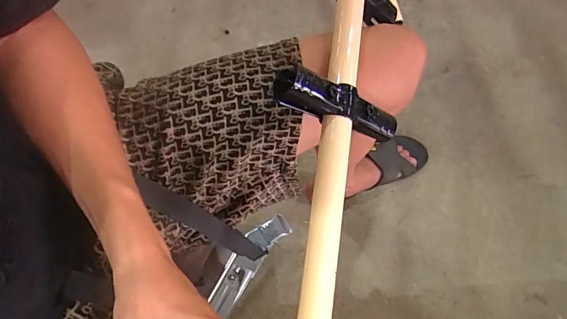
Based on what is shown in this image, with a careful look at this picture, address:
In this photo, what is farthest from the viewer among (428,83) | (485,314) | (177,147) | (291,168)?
(428,83)

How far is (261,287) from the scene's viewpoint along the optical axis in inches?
32.76

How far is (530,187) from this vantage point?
88.7 centimetres

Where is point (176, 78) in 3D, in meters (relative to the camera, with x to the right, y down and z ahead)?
(-0.108, -0.082, 0.419)

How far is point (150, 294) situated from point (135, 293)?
10mm

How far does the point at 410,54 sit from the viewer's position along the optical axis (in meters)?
0.425

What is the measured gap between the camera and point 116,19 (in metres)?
1.061

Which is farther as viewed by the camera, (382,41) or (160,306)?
(382,41)

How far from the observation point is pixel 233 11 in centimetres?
101.7

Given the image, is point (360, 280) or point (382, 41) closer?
point (382, 41)

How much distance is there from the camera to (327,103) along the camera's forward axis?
1.193 ft

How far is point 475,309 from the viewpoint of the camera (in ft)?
2.652

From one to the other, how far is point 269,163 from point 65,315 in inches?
9.20

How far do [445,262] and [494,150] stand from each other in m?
0.281

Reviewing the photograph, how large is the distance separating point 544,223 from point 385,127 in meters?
0.652

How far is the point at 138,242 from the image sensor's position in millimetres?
305

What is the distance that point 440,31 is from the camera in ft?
3.314

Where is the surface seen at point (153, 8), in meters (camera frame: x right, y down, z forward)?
(-0.325, -0.379, 1.036)

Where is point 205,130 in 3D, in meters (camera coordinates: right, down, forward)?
(-0.076, -0.029, 0.404)

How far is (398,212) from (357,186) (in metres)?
0.123

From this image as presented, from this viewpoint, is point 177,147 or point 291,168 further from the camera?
point 291,168

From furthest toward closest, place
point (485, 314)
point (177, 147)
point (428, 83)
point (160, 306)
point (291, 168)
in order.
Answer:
point (428, 83) > point (485, 314) > point (291, 168) > point (177, 147) > point (160, 306)

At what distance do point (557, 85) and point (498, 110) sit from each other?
0.536 ft
